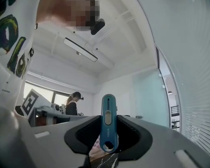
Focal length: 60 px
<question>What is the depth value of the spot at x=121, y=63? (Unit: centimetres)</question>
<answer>279.7 centimetres</answer>
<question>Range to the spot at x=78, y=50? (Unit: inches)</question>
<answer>69.5 inches</answer>
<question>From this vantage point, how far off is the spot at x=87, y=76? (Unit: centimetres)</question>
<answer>339.0 centimetres</answer>
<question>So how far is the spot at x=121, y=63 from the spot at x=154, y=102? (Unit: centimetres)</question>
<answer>219.3 centimetres</answer>
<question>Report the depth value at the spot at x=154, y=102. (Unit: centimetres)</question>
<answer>132.9 centimetres</answer>
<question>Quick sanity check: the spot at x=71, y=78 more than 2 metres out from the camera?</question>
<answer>yes</answer>
